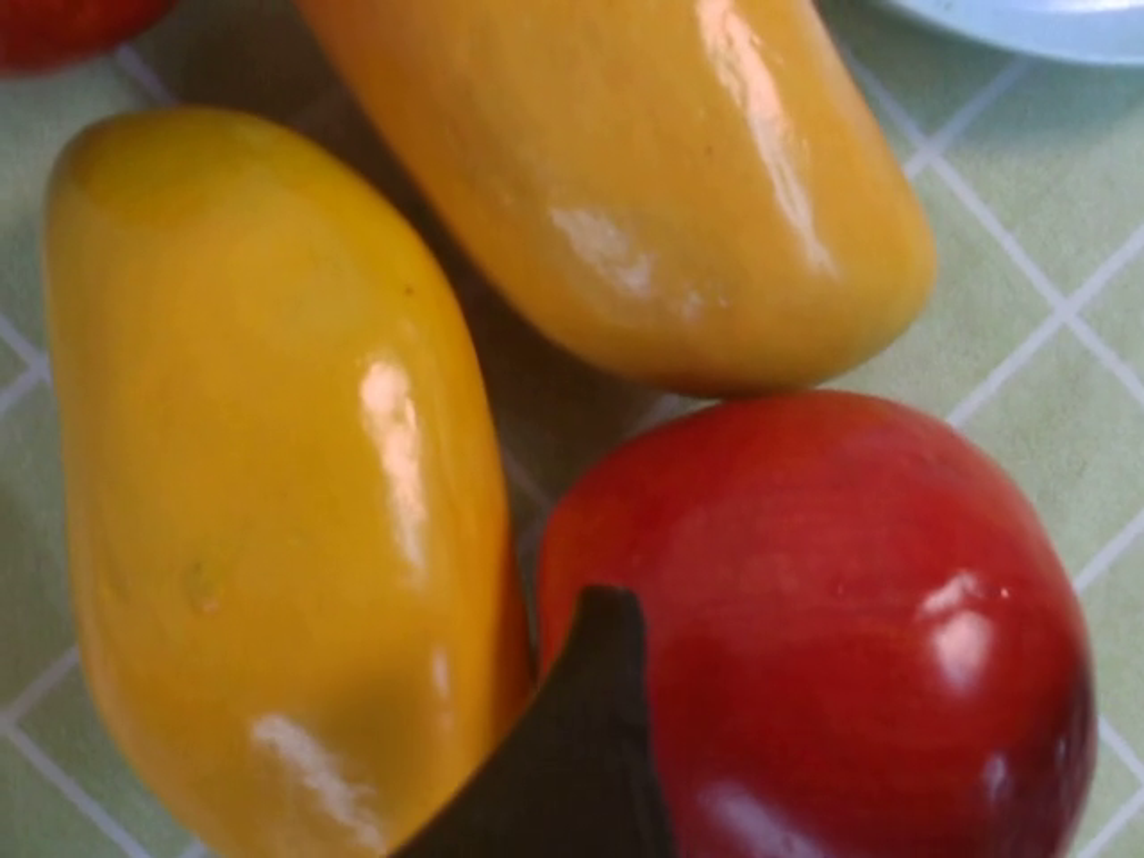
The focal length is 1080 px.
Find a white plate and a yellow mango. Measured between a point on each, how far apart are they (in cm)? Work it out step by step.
White plate: at (1075, 31), depth ≈ 19.2 cm
Yellow mango: at (299, 606), depth ≈ 14.6 cm
Offset across the image ≈ 15.7 cm
Depth offset = 19.2 − 14.6 = 4.6 cm
Total distance = √(offset across the image² + depth offset²) = √(15.7² + 4.6²) = 16.4 cm
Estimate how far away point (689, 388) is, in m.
0.171
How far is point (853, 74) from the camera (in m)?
0.202
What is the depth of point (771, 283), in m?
0.155
